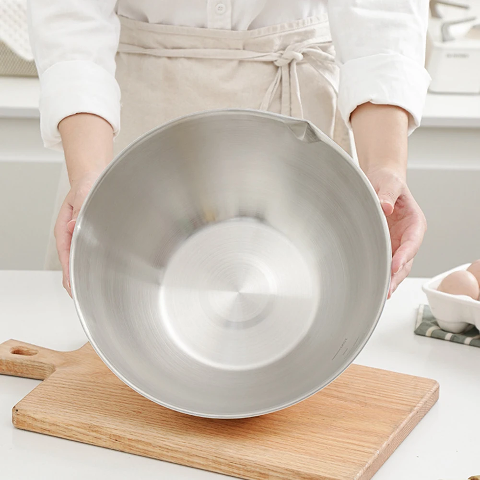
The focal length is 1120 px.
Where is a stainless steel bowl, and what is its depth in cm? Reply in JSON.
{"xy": [230, 263], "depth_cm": 103.5}
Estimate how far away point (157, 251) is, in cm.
103.8
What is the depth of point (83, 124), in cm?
110.7
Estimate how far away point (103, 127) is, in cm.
111.5
